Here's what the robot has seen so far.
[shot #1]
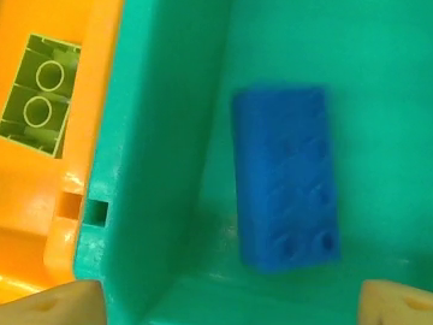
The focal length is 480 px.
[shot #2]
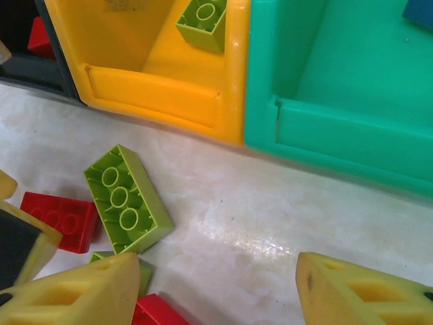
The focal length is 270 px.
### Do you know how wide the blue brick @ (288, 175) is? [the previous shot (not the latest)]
3.6 cm

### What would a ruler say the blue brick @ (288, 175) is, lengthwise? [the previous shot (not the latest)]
6.4 cm

